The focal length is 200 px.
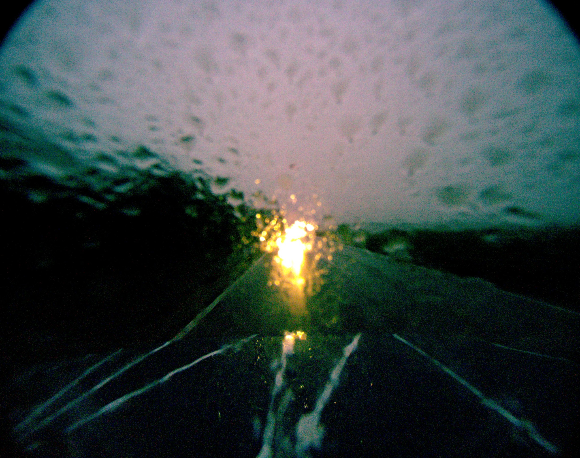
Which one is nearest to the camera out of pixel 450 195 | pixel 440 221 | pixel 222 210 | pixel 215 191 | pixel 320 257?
pixel 450 195

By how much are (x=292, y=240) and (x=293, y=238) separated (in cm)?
32

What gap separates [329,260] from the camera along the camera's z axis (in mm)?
10407

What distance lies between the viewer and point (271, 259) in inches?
444

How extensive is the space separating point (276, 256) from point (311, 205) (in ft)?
33.9

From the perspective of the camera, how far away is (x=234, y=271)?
30.1 ft

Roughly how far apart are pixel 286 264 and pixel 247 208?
28.1 m

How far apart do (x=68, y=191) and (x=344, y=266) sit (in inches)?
438

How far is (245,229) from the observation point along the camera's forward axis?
109 ft

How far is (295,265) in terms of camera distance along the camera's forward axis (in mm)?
9191

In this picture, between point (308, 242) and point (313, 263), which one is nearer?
point (313, 263)

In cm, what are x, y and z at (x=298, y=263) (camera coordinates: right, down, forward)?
(35, 153, 964)

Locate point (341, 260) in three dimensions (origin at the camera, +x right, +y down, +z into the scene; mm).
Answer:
(2668, 1538, 10725)

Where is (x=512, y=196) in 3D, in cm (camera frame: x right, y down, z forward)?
(203, -32, 186)

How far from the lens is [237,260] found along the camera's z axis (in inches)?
501

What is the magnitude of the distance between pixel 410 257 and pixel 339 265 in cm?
493

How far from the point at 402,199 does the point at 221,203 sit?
22707 mm

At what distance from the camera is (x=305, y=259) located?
1087 cm

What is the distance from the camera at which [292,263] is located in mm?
9720

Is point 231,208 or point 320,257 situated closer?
point 320,257

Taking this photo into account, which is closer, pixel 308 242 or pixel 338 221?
pixel 338 221

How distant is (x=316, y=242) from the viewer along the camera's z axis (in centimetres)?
2417

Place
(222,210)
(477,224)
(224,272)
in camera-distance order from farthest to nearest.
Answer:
(222,210)
(224,272)
(477,224)
